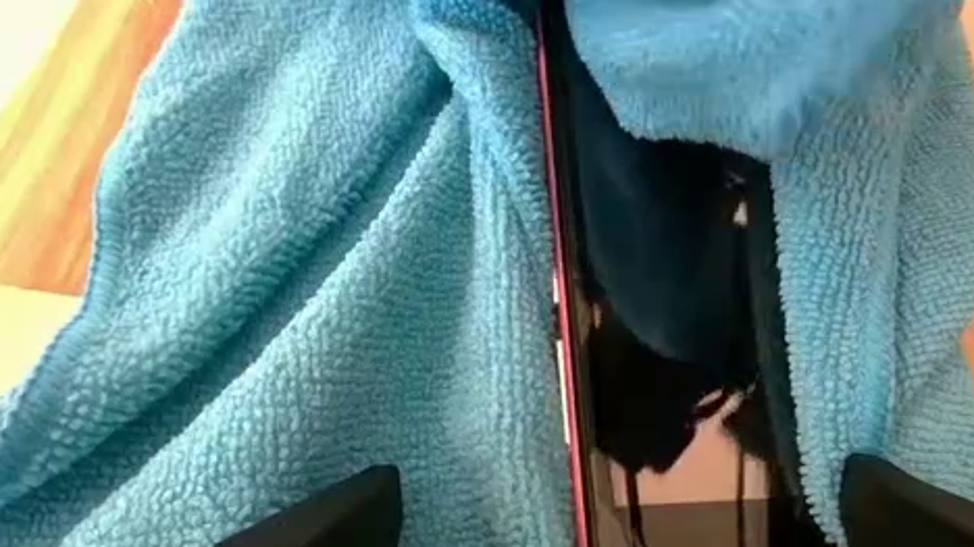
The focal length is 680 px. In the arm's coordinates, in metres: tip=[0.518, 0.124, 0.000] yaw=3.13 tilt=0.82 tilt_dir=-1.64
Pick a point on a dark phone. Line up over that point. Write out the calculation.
Dark phone: at (671, 412)
Where the gripper would land: (623, 494)
Gap right in the image ~ 0.008 m
Gap up in the image ~ 0.013 m
Image right, in the arm's axes = (cos(yaw), sin(yaw)) = (cos(3.13), sin(3.13)) = (-1.000, 0.012)
Image up, in the arm's axes = (-sin(yaw), cos(yaw)) = (-0.012, -1.000)
Move = gap right * image right + gap up * image up = 0.008 * (-1.000, 0.012) + 0.013 * (-0.012, -1.000) = (-0.008, -0.013) m
New position = tip + move = (0.518, 0.124) + (-0.008, -0.013) = (0.510, 0.111) m
Length of the move = sqrt((-0.008)**2 + (-0.013)**2) = 0.015 m
Lined up before moving (within 0.02 m)? 0.015 < 0.02, so yes
